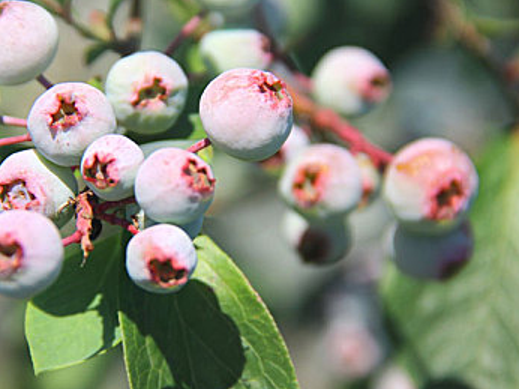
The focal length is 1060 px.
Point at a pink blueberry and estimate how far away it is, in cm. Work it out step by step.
Location: (431, 185)
Edge pixels: (393, 214), (467, 156)
Apparent size = sqrt((467 - 393)**2 + (214 - 156)**2) = 94 px
Physical size ~ 1.4 cm
Depth = focal length * physical size / apparent size = 1060 * 1.4 / 94 = 15.8 cm
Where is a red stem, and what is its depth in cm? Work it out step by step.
Location: (350, 135)
Edge pixels: (315, 111), (389, 162)
Apparent size = sqrt((389 - 315)**2 + (162 - 111)**2) = 90 px
Physical size ~ 1.4 cm
Depth = focal length * physical size / apparent size = 1060 * 1.4 / 90 = 16.5 cm
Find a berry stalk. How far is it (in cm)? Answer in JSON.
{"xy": [5, 141], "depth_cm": 14.1}
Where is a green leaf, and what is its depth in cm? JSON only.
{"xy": [497, 302], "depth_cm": 19.3}
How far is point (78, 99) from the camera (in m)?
0.13
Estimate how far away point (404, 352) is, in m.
0.20
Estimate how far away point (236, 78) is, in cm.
13.3
